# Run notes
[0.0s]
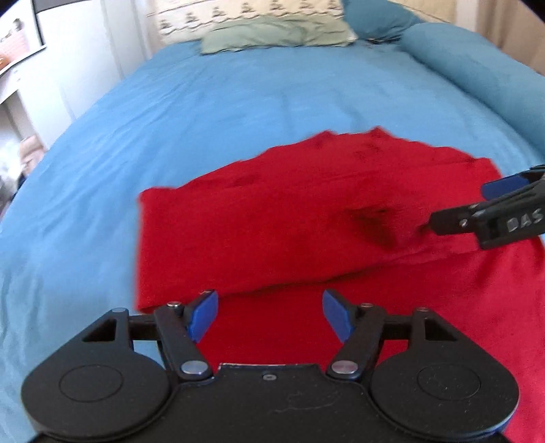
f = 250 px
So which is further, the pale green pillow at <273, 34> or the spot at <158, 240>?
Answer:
the pale green pillow at <273, 34>
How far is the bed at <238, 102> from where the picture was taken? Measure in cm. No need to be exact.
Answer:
43 centimetres
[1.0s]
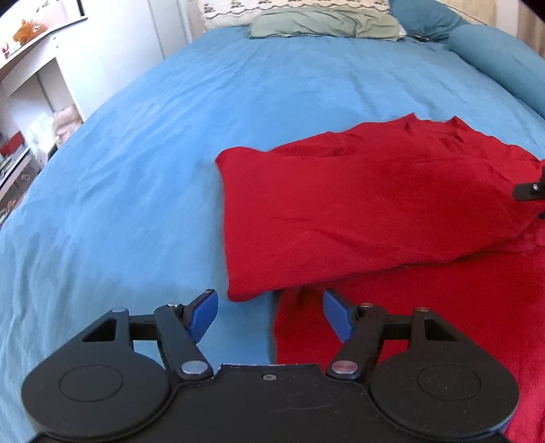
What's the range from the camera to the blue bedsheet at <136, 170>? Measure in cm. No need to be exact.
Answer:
26 centimetres
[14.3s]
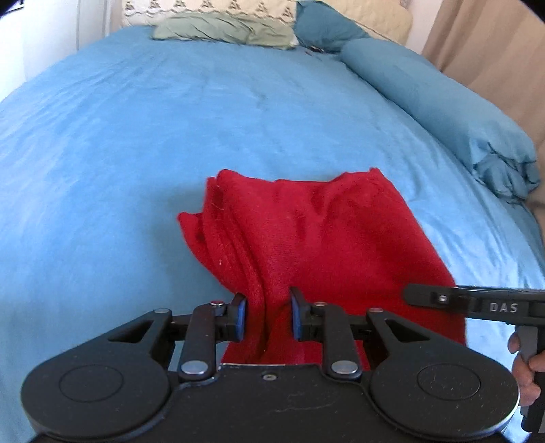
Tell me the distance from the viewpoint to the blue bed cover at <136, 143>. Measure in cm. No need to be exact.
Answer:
27 centimetres
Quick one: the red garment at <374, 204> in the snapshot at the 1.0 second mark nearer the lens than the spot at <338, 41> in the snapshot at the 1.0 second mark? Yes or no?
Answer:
yes
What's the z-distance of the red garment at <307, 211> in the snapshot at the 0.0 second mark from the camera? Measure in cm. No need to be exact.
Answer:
24 centimetres
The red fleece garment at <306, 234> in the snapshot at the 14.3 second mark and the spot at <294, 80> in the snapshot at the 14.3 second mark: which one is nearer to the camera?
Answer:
the red fleece garment at <306, 234> in the snapshot at the 14.3 second mark
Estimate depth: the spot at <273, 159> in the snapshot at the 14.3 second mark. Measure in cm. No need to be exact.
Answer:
31 centimetres
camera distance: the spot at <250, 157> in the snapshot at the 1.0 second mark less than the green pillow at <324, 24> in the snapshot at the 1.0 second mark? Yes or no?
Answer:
yes
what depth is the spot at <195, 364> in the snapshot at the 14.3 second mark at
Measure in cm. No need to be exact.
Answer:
6 centimetres
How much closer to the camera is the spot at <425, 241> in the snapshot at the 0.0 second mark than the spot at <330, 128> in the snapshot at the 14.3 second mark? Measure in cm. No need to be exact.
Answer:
21 centimetres
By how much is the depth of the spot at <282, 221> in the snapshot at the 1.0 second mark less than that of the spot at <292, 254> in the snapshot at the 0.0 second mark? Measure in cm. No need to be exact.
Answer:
4 centimetres
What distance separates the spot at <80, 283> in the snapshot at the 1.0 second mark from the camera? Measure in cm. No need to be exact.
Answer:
17 centimetres
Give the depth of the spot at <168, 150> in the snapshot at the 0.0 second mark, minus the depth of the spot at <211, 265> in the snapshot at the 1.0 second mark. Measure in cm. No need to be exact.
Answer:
16 centimetres
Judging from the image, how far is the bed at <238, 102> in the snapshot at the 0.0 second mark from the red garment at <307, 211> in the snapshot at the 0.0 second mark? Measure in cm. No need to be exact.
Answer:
31 centimetres
